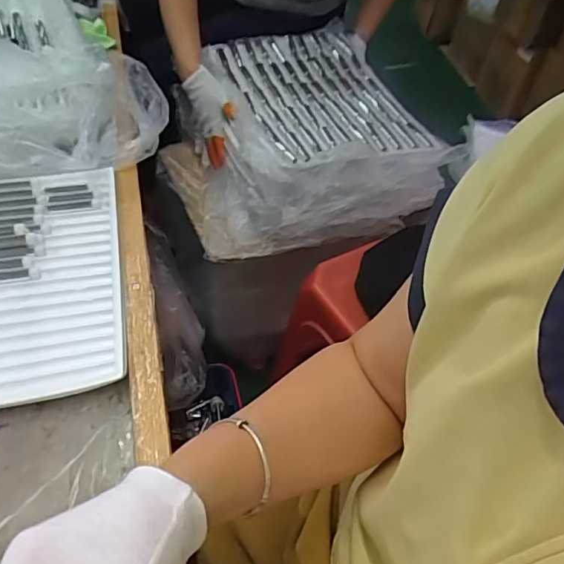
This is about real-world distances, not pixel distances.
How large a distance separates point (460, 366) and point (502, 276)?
48 millimetres

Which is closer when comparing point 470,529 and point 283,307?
point 470,529

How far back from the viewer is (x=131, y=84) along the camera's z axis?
804 millimetres

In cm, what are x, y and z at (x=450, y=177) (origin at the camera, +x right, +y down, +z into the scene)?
(29.0, -17.9, 91.2)

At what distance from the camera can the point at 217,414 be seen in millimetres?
1205

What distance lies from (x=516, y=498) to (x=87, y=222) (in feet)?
1.73

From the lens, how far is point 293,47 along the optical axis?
114.3 cm

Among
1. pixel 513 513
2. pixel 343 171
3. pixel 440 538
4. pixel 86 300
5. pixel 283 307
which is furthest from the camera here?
pixel 283 307

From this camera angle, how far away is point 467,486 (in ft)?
0.79

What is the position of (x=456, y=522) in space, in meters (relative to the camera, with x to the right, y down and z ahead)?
(0.083, 0.114, 0.244)

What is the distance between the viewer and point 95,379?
0.45 m

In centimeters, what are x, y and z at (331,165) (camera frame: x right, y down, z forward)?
(7.9, -18.7, 84.5)

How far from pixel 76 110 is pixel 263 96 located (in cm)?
42.5

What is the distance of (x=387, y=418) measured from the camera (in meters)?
0.38

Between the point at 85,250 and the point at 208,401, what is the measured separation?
0.71m

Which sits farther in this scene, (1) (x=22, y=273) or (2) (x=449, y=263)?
(1) (x=22, y=273)

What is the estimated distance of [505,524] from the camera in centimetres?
22.2

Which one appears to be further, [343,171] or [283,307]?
[283,307]

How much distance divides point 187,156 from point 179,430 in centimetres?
60.1

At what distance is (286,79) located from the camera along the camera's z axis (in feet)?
3.48

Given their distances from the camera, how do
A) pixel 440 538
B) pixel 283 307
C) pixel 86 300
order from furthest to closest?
1. pixel 283 307
2. pixel 86 300
3. pixel 440 538

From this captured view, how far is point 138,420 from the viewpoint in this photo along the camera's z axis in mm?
431

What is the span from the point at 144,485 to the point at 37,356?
0.869 ft
